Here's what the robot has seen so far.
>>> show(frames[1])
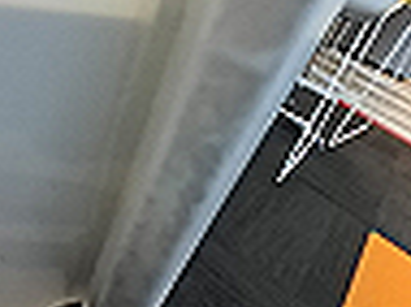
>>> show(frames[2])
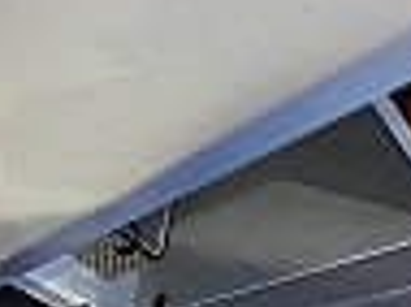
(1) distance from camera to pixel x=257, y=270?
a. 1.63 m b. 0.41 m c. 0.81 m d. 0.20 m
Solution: c
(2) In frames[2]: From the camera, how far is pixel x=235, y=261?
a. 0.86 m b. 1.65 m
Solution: a
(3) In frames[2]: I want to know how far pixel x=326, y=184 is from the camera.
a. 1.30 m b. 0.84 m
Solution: b
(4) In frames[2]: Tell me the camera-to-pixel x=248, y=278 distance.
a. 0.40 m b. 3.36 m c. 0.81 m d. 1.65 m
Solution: c
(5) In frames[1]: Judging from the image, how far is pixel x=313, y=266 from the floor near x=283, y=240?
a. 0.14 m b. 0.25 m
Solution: a
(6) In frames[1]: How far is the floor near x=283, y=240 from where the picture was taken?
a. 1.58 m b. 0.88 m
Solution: a
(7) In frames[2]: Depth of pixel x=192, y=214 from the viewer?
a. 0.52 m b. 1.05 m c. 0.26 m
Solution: b
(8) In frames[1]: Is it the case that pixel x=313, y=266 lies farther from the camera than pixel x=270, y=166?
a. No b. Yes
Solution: a
